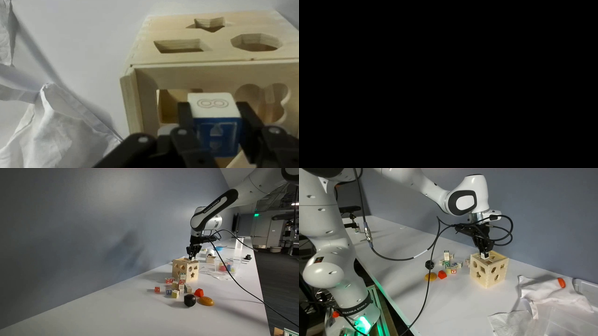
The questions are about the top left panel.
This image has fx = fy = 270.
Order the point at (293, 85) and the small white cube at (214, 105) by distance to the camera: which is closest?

The small white cube at (214, 105).

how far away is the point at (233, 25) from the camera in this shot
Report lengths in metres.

0.250 metres.

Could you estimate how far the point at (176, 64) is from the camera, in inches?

7.4 inches.

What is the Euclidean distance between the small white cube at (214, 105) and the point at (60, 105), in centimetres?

24.3 centimetres.

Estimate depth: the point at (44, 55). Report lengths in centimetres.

34.4 centimetres.

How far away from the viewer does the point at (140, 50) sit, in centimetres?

21.5 centimetres.

